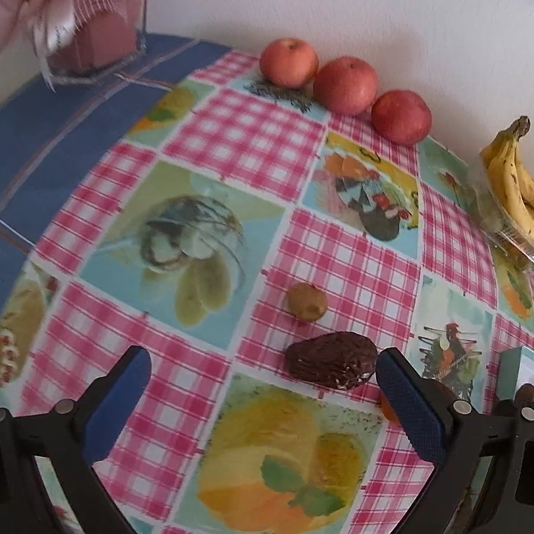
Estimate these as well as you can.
Give your best guess for how wide the small brown kiwi is.
0.028 meters
What's the length of the vector from the dark avocado near (331, 360) to the small brown kiwi near (305, 302)?
0.039 meters
